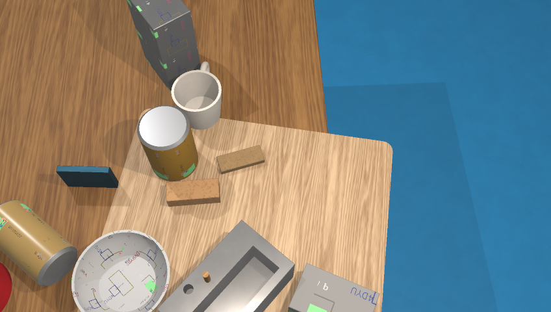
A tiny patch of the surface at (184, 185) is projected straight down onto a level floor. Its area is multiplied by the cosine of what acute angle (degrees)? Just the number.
0
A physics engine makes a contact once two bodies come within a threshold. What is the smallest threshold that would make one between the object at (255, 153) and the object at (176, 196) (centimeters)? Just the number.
1.6
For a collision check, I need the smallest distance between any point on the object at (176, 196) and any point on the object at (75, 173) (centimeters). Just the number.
7.9
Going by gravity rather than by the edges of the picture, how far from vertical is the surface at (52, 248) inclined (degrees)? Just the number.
67
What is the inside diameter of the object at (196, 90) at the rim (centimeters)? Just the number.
6.9
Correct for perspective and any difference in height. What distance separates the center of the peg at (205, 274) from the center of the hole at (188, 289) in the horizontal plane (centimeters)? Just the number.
2.7
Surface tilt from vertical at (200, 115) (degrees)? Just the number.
5
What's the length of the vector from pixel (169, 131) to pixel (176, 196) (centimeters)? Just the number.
10.6
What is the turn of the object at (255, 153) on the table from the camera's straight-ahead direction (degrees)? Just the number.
72
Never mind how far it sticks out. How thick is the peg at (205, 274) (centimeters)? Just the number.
0.8
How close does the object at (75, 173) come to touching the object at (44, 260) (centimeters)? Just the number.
6.1
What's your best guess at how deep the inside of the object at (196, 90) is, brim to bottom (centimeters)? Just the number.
6.0
